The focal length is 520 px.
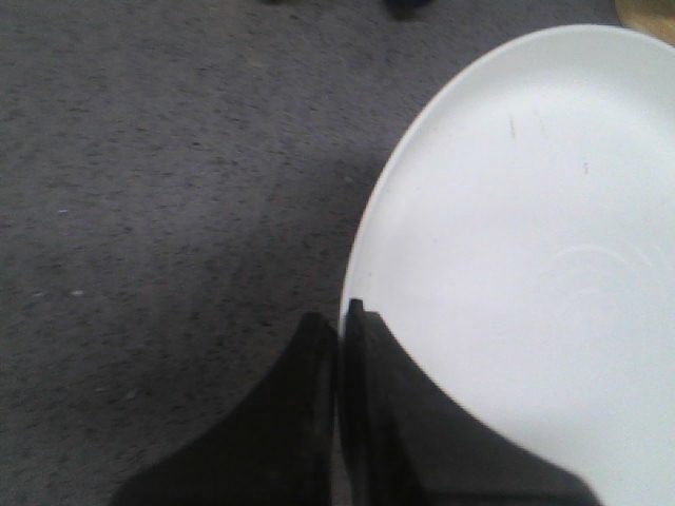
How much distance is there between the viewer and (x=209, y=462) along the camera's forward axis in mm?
62

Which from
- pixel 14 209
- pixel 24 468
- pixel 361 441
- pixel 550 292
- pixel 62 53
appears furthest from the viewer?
pixel 62 53

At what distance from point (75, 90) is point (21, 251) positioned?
0.318 feet

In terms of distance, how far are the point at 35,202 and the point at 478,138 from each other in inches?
8.59

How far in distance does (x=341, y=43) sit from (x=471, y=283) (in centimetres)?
24.5

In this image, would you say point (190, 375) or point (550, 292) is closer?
point (550, 292)

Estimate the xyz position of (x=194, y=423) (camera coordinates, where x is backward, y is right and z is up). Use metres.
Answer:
(-0.243, -0.067, -0.090)

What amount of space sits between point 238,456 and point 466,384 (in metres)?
0.112

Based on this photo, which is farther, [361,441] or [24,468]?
[24,468]

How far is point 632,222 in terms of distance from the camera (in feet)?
0.605

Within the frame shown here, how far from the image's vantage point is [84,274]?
0.833ft

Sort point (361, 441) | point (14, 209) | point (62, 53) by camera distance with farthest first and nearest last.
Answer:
point (62, 53), point (14, 209), point (361, 441)

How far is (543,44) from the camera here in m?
0.160

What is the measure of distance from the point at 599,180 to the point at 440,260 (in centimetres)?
6.9

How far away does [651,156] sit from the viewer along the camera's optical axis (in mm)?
190

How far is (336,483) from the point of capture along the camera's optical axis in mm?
249

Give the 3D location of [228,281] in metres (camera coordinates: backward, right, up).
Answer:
(-0.272, -0.058, -0.028)

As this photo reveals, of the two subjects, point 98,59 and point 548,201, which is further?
point 98,59

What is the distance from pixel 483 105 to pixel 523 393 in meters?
0.094

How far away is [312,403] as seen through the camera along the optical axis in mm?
79

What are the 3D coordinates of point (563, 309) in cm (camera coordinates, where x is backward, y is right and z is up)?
(-17.4, 7.5, -2.7)

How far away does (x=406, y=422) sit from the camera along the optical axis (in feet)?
0.239

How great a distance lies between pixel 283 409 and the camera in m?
0.078
